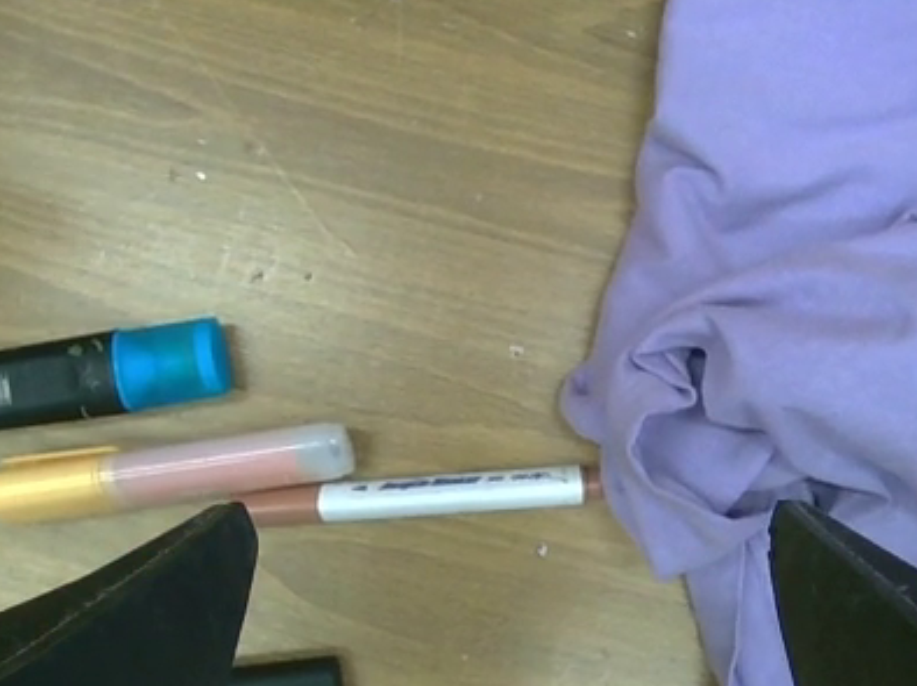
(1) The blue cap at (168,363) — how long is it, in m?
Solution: 0.035 meters
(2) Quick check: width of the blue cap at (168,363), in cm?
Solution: 2.5 centimeters
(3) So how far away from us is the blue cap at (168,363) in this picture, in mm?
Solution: 289 millimeters
